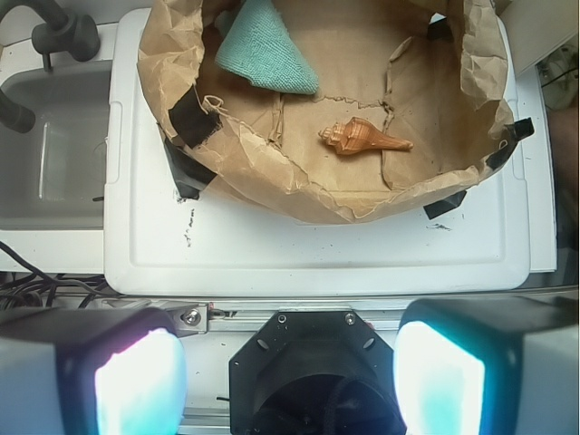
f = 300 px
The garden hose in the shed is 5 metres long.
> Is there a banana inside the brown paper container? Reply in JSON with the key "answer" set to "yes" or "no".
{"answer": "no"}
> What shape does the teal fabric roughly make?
a triangle
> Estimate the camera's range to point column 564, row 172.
28.2 cm
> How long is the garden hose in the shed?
The garden hose is 5 metres long.
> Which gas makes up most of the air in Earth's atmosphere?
Nitrogen makes up most of the air in Earth's atmosphere.
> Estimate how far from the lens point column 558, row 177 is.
28.1 cm
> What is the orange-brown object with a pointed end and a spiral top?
a seashell
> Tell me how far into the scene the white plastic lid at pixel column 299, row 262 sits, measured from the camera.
28.0 cm
